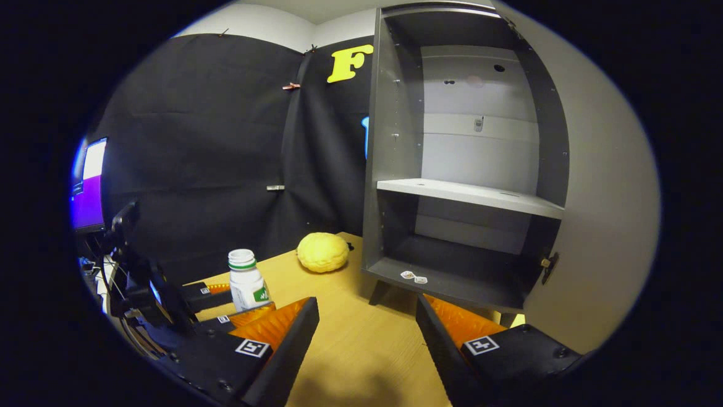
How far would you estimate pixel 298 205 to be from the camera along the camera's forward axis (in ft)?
3.32

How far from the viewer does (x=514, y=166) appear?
40.3 cm

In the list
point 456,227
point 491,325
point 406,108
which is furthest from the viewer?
point 456,227

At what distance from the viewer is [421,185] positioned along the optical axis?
33.8 cm

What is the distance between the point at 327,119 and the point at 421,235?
2.453 ft

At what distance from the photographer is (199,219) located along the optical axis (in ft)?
2.16

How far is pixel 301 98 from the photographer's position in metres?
0.93

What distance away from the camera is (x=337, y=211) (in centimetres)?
96.0

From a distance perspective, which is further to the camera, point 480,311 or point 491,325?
point 480,311

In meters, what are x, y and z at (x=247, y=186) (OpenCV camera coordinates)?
(-0.552, -0.099, 0.843)

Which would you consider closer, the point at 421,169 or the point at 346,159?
the point at 421,169

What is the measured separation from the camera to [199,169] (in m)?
0.64

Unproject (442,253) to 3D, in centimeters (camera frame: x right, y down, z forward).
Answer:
(21.7, 14.9, 48.1)

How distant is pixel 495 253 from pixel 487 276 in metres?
0.13

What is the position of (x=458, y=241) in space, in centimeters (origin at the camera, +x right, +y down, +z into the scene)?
(28.9, 12.7, 53.0)

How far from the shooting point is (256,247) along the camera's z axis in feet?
2.98

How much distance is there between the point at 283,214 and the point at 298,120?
23.04 inches

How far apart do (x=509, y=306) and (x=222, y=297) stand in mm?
536

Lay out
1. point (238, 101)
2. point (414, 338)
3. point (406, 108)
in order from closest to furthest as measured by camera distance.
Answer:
point (414, 338) < point (406, 108) < point (238, 101)

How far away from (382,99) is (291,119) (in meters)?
0.80

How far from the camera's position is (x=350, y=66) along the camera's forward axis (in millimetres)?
799

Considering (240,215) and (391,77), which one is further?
(240,215)

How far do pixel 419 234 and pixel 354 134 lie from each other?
1.868 ft
